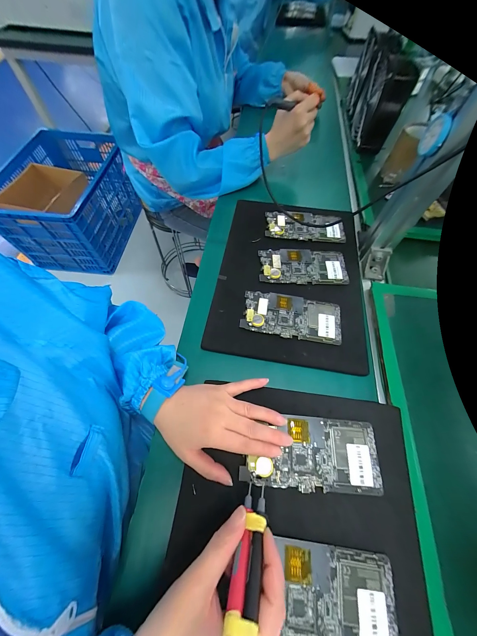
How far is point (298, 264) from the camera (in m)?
0.408
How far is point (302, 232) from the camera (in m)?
0.449
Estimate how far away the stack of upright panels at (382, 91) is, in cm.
56.2
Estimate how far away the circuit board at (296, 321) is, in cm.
36.5
